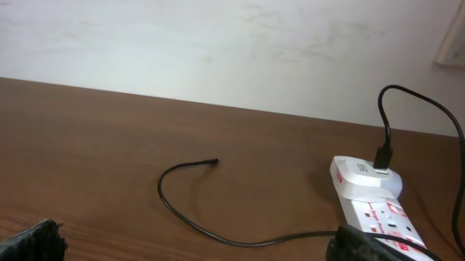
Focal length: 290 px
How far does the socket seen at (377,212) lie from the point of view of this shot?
Approximately 32 cm
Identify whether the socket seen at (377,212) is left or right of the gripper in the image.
Right
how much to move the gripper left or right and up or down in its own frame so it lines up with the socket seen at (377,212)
Right by 20 cm, down by 15 cm
